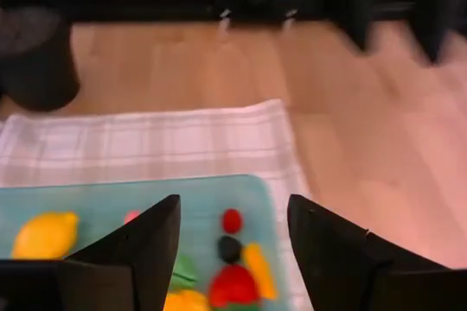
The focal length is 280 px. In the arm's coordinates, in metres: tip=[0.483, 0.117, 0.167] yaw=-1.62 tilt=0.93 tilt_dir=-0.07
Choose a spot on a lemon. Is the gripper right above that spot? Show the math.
Lemon: pixel (47, 236)
Going straight down, the gripper lands at: (219, 274)
Gap right in the image ≈ -0.147 m
Gap up in the image ≈ 0.031 m
Image right, in the arm's axes = (cos(yaw), sin(yaw)) = (cos(-1.62), sin(-1.62)) = (-0.049, -0.999)
Image up, in the arm's axes = (-sin(yaw), cos(yaw)) = (0.999, -0.049)
Move = gap right · image right + gap up · image up = -0.147 · (-0.049, -0.999) + 0.031 · (0.999, -0.049) = (0.038, 0.145) m
Target = tip + move = (0.483, 0.117) + (0.038, 0.145) = (0.521, 0.262) m
Distance to move = √(0.038² + 0.145²) = 0.150 m
Lined up (within 0.02 m)? 0.150 ≥ 0.02, so no
